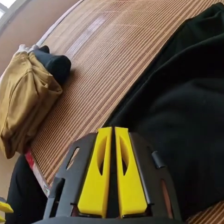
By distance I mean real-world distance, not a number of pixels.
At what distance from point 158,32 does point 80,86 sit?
0.269 meters

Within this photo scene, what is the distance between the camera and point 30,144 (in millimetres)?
384

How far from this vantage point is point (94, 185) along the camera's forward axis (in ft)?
0.210

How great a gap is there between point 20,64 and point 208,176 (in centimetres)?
58.0

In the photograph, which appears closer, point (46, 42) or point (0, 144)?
point (0, 144)

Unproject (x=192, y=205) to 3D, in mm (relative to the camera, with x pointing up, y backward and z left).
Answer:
(-132, -136, -121)

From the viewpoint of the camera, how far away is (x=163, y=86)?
8.97 inches

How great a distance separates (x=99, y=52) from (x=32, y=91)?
228mm

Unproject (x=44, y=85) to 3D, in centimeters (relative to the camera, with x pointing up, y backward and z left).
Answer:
(7.8, -33.3, 18.7)

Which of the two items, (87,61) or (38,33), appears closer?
(87,61)

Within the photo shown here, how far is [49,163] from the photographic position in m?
0.312

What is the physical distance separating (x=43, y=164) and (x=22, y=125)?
13.4cm

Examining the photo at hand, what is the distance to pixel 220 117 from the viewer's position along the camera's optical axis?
6.21 inches

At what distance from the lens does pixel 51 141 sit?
0.341 m

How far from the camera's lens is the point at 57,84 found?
380mm

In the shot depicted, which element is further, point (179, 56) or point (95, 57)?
point (95, 57)

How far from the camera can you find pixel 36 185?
0.357 meters
